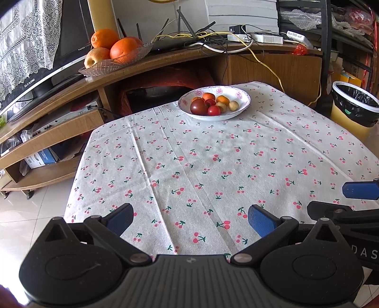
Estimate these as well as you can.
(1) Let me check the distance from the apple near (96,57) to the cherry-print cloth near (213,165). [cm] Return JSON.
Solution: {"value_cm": 42.4}
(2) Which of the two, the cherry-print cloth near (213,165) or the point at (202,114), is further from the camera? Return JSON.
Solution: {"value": "point at (202,114)"}
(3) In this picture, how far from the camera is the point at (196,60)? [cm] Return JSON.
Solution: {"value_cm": 69.1}
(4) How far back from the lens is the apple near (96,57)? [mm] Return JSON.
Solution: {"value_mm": 367}
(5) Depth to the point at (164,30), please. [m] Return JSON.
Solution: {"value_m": 0.626}
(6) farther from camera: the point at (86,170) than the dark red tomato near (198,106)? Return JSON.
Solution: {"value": false}
